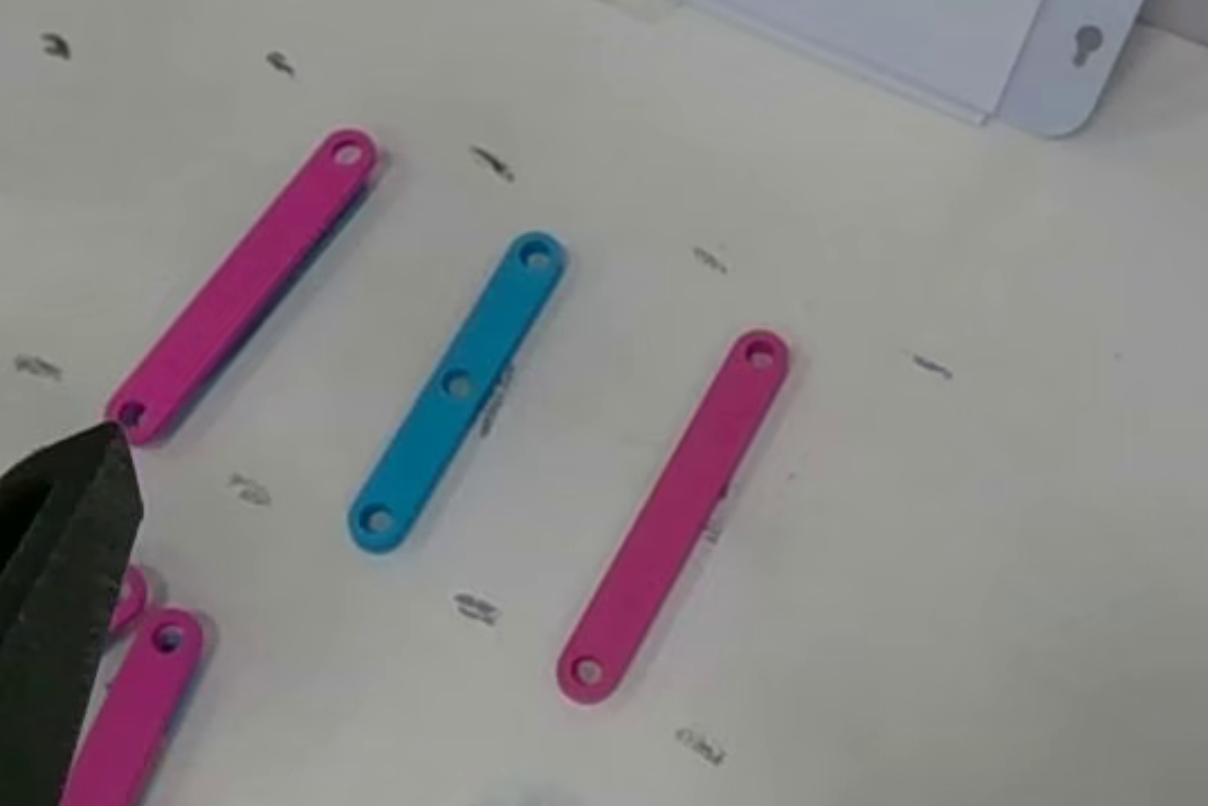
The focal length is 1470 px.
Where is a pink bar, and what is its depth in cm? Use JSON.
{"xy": [739, 400], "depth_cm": 44.5}
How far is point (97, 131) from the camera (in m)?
0.51
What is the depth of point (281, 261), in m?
0.47
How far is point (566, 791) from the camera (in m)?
0.41
